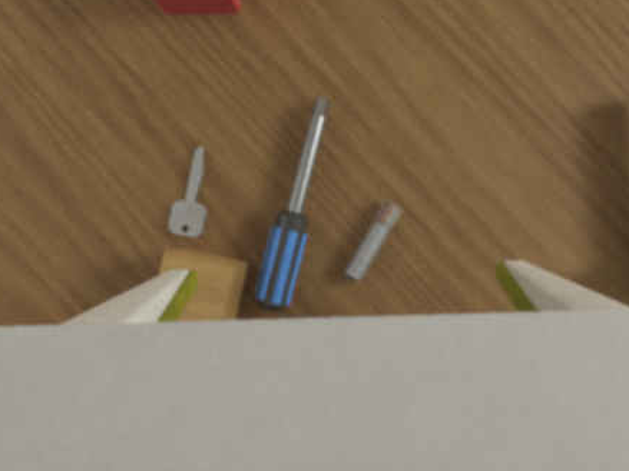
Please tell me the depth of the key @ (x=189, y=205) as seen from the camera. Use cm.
roughly 30.2cm
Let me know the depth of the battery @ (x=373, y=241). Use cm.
roughly 28.7cm
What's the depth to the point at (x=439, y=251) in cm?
roughly 29.5cm
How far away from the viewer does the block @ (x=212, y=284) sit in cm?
roughly 26.9cm
